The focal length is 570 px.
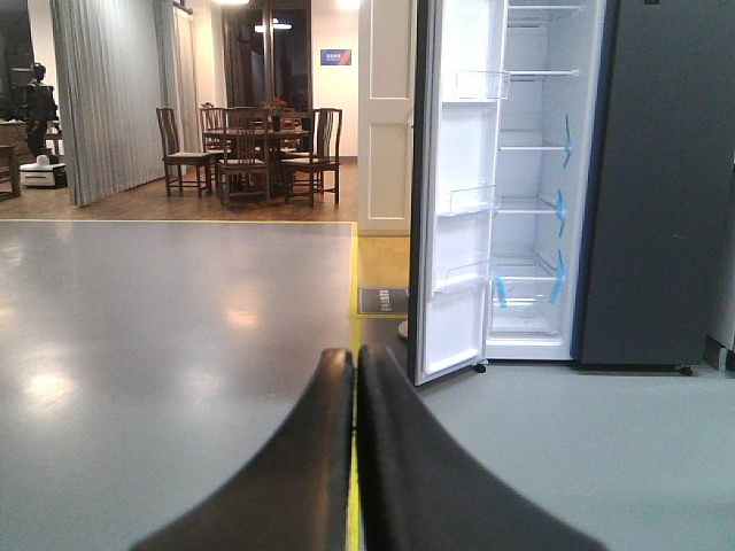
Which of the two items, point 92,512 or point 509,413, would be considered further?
point 509,413

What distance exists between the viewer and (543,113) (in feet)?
8.262

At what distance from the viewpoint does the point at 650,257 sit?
2.122m

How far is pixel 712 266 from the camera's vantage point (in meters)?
2.133

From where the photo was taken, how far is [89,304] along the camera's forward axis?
3.012 meters

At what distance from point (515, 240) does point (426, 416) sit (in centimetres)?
266.2

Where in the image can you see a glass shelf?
(531, 210)

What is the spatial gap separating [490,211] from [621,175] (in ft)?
1.609

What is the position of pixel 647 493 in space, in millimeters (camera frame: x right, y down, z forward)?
(778, 650, 1532)

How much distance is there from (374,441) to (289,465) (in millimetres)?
21

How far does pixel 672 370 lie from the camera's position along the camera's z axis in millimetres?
2250

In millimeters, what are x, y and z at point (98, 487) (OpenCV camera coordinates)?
(-710, 654, 1577)

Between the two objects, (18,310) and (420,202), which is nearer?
(420,202)

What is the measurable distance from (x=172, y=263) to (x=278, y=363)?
5.888 ft

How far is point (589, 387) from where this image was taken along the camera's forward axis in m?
2.103

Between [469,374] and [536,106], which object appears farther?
[536,106]

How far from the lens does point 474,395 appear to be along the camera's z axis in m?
2.047

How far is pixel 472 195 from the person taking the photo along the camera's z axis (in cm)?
199.3
